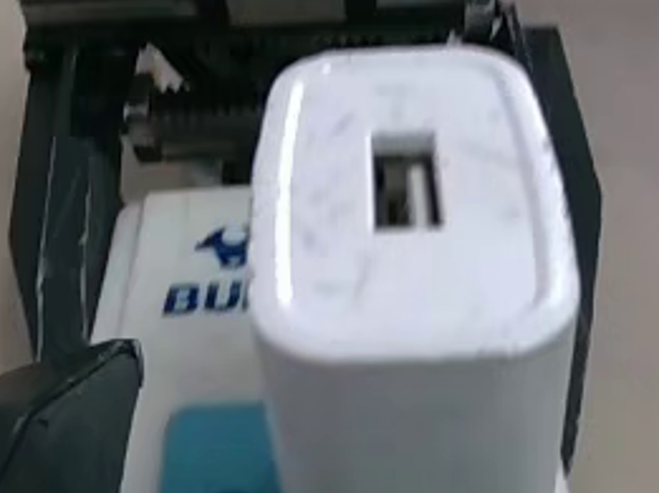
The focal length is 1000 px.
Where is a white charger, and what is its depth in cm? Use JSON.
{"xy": [410, 350], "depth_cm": 8.1}
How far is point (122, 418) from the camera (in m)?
0.10
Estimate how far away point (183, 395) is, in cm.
13.4
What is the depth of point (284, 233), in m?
0.09
